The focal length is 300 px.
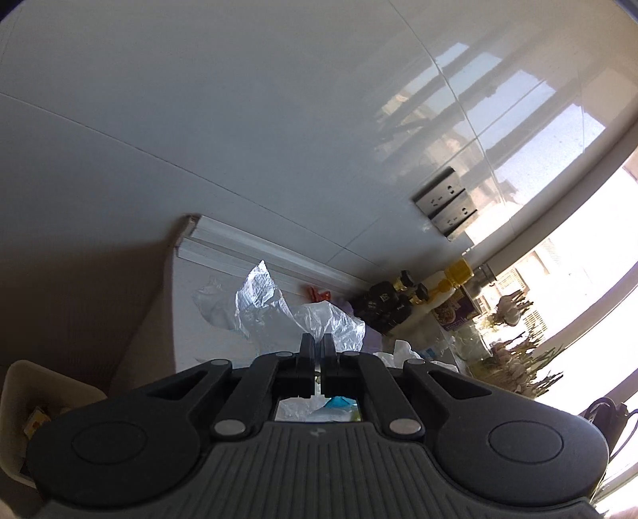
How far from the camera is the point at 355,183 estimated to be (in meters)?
0.40

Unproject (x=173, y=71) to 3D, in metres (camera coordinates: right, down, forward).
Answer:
(-0.137, -0.189, 0.205)

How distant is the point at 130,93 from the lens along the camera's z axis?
203 millimetres

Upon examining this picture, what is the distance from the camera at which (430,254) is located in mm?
612

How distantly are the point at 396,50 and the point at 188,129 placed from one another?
24.0cm

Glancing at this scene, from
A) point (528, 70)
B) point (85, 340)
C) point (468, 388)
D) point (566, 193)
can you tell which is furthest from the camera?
point (566, 193)

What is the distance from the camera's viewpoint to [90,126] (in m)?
0.21

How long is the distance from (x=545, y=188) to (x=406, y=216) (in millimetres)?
422

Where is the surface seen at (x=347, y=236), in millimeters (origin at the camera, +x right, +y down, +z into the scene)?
(47, -57, 485)

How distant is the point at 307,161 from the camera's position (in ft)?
1.13

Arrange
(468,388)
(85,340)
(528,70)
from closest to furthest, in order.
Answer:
(468,388) < (528,70) < (85,340)

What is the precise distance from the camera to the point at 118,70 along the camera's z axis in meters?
0.18

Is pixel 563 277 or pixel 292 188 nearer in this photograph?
pixel 292 188

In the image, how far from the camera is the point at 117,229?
1.052ft

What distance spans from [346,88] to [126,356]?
0.64 m

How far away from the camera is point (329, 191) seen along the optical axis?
0.39 metres

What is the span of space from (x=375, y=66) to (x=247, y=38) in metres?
0.14

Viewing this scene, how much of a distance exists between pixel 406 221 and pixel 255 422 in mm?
482

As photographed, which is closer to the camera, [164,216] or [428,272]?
[164,216]

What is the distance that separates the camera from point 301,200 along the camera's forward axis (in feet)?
1.29

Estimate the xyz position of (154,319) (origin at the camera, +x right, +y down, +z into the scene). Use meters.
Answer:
(-0.260, 0.075, 0.411)

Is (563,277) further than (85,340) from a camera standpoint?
Yes

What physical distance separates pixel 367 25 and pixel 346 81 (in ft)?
0.23
